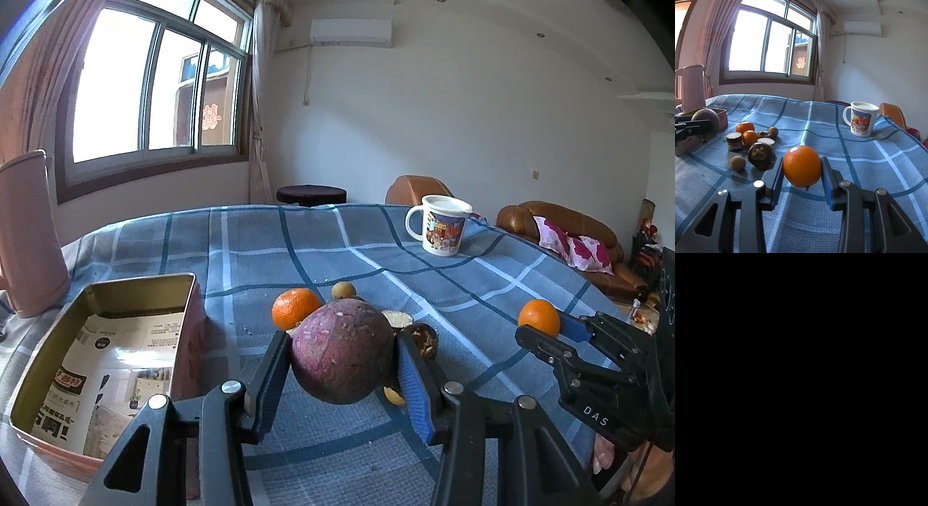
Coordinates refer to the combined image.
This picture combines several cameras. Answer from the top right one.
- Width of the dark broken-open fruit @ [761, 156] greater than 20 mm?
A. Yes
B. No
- A
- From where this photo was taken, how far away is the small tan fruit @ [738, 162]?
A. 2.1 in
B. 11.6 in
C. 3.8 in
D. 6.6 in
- D
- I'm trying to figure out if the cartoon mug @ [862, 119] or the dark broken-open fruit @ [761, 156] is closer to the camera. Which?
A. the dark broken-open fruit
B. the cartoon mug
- A
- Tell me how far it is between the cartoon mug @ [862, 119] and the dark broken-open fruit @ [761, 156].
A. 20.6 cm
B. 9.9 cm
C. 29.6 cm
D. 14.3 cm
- C
